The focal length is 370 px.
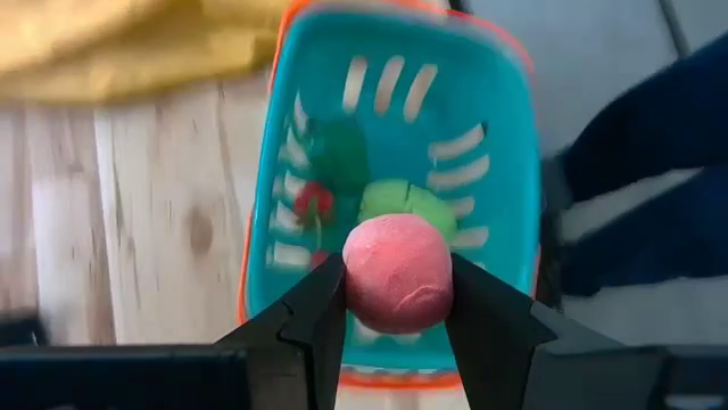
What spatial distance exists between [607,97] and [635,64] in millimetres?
233

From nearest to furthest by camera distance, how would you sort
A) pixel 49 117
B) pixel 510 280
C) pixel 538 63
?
pixel 510 280
pixel 49 117
pixel 538 63

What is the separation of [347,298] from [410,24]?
0.693 feet

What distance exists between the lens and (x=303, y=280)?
85mm

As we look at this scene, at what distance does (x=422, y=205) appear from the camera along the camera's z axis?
0.28 metres

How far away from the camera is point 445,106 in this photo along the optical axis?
0.31 m

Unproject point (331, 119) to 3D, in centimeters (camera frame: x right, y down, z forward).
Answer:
(-2.9, -7.4, 30.8)

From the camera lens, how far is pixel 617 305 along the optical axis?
1286mm

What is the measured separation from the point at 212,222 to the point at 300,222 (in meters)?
0.07

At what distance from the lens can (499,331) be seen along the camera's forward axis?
0.07m

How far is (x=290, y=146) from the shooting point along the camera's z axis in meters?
0.27

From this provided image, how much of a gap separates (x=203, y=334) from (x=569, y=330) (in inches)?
10.42

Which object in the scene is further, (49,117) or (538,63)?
(538,63)

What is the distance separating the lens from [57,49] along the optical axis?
0.26 m

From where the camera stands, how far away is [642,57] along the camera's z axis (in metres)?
1.57

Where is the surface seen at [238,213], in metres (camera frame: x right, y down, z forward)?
(-0.100, 0.004, 0.287)

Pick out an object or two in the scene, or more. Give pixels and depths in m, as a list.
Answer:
- pink ball (397, 275): 0.093 m

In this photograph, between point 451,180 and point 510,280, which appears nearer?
point 510,280
